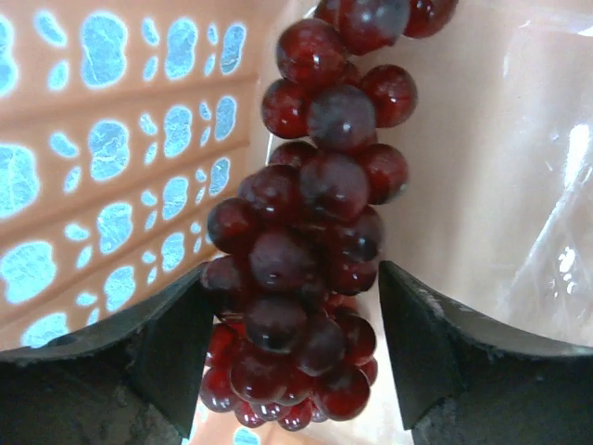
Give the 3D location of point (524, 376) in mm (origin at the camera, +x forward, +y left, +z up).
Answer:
(51, -32, -22)

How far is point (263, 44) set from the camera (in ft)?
0.40

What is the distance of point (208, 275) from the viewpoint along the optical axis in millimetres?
115

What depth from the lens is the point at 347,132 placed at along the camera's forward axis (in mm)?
100

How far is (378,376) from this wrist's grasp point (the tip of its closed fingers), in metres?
0.08

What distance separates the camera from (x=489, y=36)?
10.1 centimetres

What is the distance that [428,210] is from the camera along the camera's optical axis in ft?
0.43

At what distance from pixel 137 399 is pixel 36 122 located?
0.189ft

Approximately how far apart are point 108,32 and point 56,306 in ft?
0.20

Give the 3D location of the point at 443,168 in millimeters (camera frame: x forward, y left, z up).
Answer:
(123, -48, 18)

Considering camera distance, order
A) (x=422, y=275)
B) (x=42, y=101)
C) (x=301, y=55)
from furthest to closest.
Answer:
(x=422, y=275) > (x=301, y=55) > (x=42, y=101)

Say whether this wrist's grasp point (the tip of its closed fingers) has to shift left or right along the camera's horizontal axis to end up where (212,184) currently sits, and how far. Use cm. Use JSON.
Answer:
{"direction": "left", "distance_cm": 2.9}

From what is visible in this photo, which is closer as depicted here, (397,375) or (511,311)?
(397,375)

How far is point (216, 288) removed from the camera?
0.11 meters

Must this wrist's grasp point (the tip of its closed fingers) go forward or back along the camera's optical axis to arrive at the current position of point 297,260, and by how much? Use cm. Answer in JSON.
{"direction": "back", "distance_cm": 4.0}

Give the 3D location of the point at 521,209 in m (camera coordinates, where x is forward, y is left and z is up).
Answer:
(0.120, -0.073, 0.004)

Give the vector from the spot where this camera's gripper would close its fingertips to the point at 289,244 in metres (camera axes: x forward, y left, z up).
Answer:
(-0.040, 0.001, 0.012)

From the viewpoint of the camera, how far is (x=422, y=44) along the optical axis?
0.11m

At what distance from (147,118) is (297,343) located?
78 mm

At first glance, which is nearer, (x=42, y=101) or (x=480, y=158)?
(x=42, y=101)

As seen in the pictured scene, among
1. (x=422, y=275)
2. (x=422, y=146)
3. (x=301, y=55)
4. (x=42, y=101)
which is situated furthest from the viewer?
(x=422, y=275)

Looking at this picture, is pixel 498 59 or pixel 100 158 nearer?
pixel 100 158

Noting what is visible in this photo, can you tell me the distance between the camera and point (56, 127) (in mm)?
68

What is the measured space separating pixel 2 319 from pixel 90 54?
0.189 ft

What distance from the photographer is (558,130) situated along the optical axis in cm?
10.6

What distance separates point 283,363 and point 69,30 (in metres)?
0.10

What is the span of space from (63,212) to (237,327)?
0.228ft
